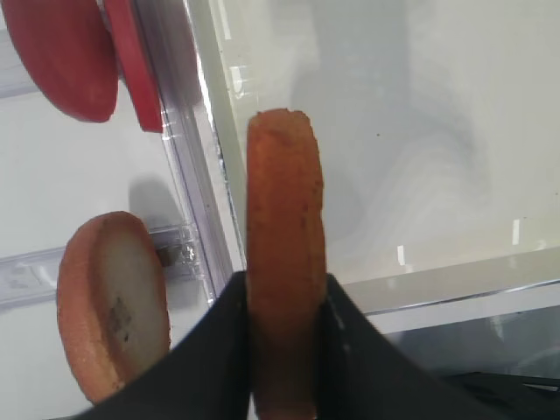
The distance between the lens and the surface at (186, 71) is 23.3 centimetres.
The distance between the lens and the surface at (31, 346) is 28.9 centimetres.
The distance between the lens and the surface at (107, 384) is 18.1 centimetres.
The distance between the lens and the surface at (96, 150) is 25.1 centimetres.
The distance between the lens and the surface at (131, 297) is 21.1 centimetres.
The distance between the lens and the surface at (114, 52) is 18.6 centimetres.
